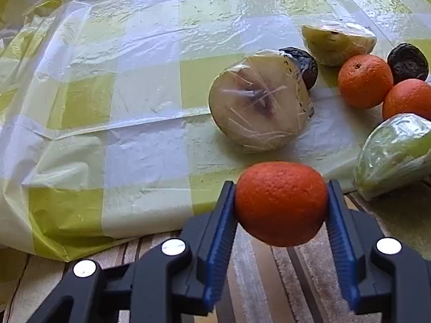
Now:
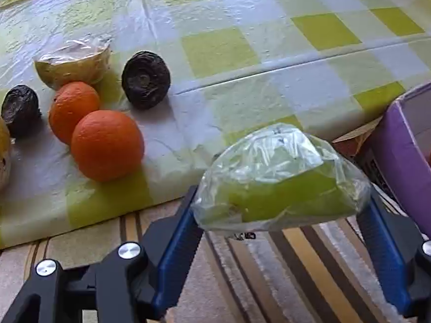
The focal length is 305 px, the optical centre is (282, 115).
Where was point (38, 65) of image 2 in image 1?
[314, 33]
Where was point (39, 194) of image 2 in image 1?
[328, 150]
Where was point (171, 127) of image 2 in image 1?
out of view
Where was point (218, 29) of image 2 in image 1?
[427, 38]
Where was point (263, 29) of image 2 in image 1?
out of view
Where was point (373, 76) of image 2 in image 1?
out of view
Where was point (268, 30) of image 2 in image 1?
out of view
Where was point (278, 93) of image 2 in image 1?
out of view
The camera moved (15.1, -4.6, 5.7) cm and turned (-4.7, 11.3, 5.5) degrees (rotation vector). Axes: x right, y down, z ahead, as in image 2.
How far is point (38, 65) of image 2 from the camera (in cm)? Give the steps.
Match in image 1: (314, 33)
Lens distortion: too large to triangulate
Estimated depth ≈ 16.4 cm
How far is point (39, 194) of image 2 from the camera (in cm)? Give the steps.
Match in image 1: (328, 150)
Lens distortion: too large to triangulate
Estimated depth ≈ 14.5 cm
